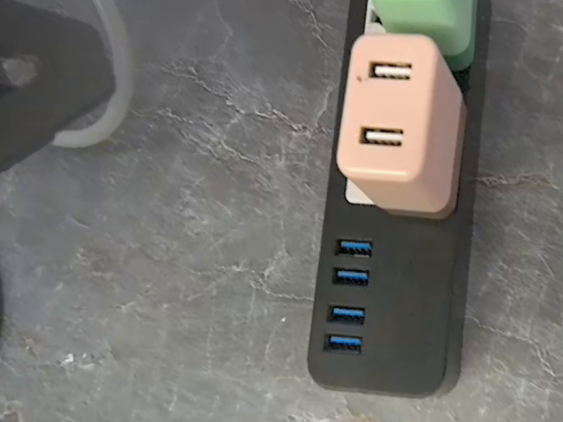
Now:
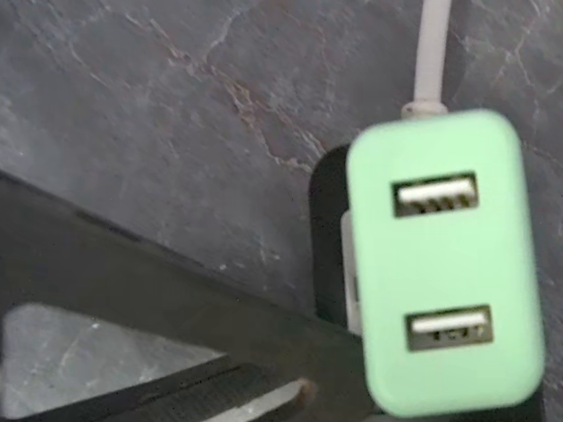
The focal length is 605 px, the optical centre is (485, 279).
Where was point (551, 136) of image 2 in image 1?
[558, 105]
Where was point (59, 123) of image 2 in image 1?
[227, 194]
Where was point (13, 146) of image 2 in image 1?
[199, 218]
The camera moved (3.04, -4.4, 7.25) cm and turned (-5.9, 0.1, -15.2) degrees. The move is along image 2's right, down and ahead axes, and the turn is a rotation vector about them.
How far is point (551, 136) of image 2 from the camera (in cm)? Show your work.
Same point in image 1: (558, 105)
Lens distortion: small, but non-square pixels can throw off triangulation
Depth by eye ≈ 16.3 cm
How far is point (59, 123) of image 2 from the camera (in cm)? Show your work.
Same point in image 1: (227, 194)
Lens distortion: small, but non-square pixels can throw off triangulation
Depth by eye ≈ 17.4 cm
